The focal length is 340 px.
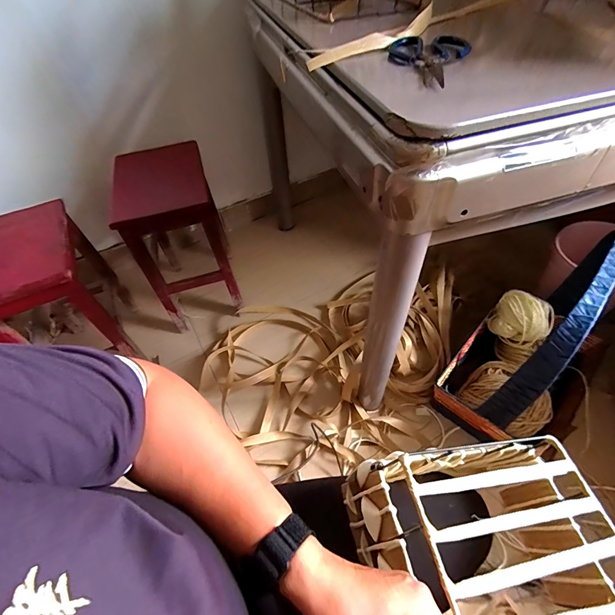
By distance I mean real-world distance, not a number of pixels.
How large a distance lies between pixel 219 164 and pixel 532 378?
4.109 feet

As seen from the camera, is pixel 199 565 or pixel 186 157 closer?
pixel 199 565

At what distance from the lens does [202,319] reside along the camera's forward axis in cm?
115.9

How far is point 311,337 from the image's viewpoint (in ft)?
3.593

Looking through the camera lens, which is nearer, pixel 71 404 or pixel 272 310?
pixel 71 404

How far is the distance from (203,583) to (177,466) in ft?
0.317

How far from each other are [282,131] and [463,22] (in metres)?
0.670

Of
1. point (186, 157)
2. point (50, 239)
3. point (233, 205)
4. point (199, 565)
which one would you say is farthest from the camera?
point (233, 205)

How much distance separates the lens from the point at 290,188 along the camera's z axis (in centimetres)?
147.4

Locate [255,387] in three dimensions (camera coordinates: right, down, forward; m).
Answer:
(-0.154, 0.240, 1.008)

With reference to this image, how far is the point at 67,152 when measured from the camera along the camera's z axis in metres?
1.052

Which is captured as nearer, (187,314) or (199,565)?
(199,565)

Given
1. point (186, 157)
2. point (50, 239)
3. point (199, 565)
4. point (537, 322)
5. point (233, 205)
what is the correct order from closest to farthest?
point (199, 565) → point (50, 239) → point (537, 322) → point (186, 157) → point (233, 205)

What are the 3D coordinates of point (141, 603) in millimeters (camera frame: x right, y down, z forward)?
(-93, 165, 188)

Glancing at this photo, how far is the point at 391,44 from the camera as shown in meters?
0.467

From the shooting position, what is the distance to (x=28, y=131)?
3.167 ft

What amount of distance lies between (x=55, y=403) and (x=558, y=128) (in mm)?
535

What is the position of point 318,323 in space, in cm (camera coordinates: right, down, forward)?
(3.7, 5.5, 112.2)

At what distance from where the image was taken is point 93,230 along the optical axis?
122.0 centimetres

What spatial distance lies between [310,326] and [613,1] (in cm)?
94.9

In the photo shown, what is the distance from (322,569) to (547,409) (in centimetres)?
77.6

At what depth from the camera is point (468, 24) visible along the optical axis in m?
0.743

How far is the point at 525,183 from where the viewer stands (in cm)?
41.4
